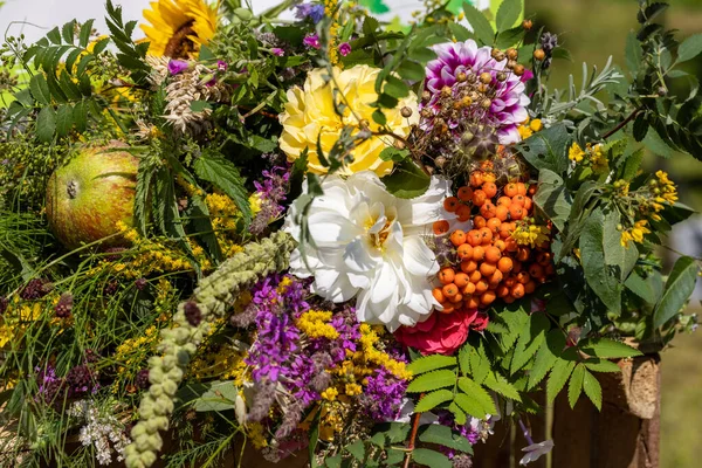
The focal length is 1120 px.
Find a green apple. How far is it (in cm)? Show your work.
Position in the image: (93, 195)
Opposite edges: (64, 245), (123, 143)
Size in the image = sqrt((123 - 64)^2 + (245 - 143)^2) = 118 px
Physical size: about 7.6 cm
Distance = focal length * physical size / size in the image = 1120 * 7.6 / 118 = 72.1 cm
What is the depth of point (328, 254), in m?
0.670
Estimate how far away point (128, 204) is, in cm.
72.3
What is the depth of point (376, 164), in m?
0.678
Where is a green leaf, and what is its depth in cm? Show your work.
Position in the image: (598, 262)
Opposite edges: (590, 215), (612, 312)
Size in the image = sqrt((612 - 590)^2 + (312 - 215)^2) = 99 px
Physical size: about 5.8 cm
Distance = focal length * physical size / size in the image = 1120 * 5.8 / 99 = 65.6 cm
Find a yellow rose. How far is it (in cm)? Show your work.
Position in the image: (330, 124)
Opposite edges: (280, 118), (418, 119)
Size in the image = sqrt((418 - 280)^2 + (119 - 118)^2) = 138 px
Physical size: about 8.4 cm
Distance = focal length * physical size / size in the image = 1120 * 8.4 / 138 = 68.2 cm
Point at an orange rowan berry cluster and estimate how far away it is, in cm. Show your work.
Position in the image: (490, 246)
Opposite edges: (482, 307), (494, 177)
Size in the image = sqrt((494 - 482)^2 + (307 - 177)^2) = 131 px
Physical size: about 7.9 cm
Distance = focal length * physical size / size in the image = 1120 * 7.9 / 131 = 67.5 cm
